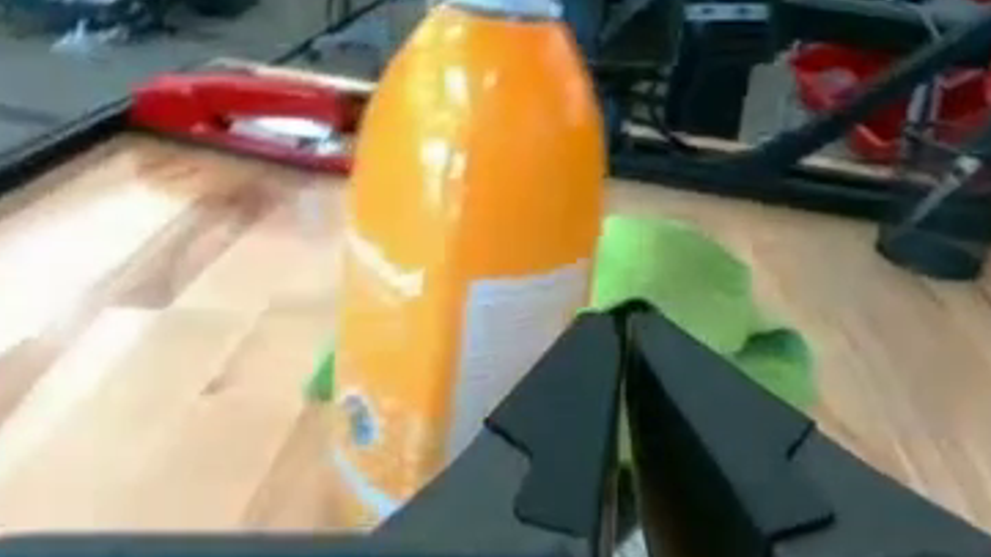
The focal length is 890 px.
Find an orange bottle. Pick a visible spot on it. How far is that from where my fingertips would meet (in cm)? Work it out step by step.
Where the fingertips would meet: at (622, 352), depth ≈ 11.0 cm
Orange bottle: at (473, 212), depth ≈ 27.8 cm
Ahead = object depth − fingertip depth = 27.8 − 11.0 = 16.8 cm
Right of the fingertips ≈ -3.1 cm
Down from the fingertips ≈ -1.4 cm
Total distance = √(ahead² + right² + down²) = √(16.8² + (-3.1)² + (-1.4)²) = 17.1 cm
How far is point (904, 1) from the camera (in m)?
1.347
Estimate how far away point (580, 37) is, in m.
0.542
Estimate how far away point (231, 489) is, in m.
0.357
